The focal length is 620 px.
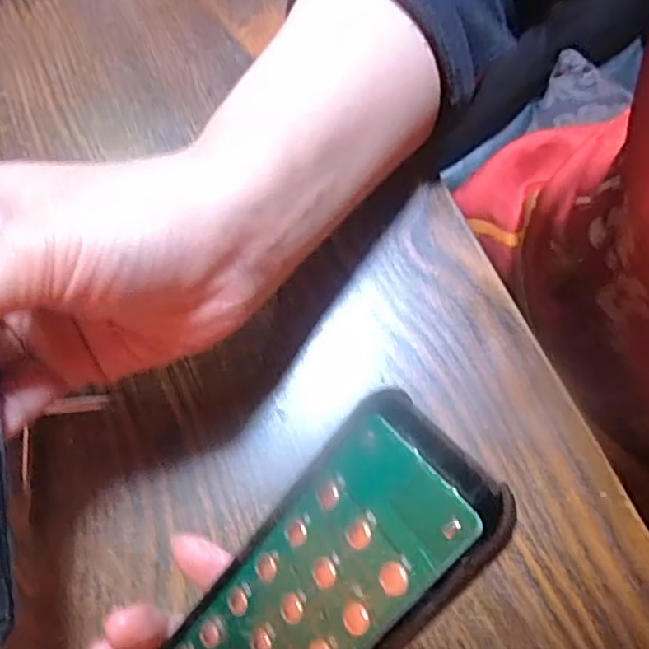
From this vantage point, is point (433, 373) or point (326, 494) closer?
point (326, 494)

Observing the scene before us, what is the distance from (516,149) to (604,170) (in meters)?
0.097

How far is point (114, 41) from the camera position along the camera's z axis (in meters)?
0.310

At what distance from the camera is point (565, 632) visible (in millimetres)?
218

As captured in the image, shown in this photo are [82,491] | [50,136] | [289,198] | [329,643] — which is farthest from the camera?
[50,136]

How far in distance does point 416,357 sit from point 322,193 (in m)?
0.081

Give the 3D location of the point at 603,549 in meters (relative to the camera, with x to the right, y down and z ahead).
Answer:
(0.100, 0.083, 0.229)

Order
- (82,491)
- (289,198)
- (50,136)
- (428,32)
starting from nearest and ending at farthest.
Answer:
(289,198) < (82,491) < (428,32) < (50,136)

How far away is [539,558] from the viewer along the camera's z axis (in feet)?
0.744

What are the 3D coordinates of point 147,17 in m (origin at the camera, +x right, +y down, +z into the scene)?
(-0.087, -0.143, 0.317)

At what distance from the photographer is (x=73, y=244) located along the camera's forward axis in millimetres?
152

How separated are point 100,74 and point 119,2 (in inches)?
1.62

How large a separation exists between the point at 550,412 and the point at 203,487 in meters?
0.137

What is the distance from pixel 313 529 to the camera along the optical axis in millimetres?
139

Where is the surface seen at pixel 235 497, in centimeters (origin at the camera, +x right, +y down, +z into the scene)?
(-3.4, 6.7, 22.9)

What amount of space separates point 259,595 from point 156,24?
27.8cm

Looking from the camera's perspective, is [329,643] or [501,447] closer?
[329,643]

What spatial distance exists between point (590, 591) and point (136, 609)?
165mm

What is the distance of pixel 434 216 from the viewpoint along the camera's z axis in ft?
0.912

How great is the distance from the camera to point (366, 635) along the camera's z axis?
12.0 centimetres

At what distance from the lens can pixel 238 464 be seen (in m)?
0.232

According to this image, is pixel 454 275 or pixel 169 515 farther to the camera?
pixel 454 275

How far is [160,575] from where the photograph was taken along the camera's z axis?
216 mm
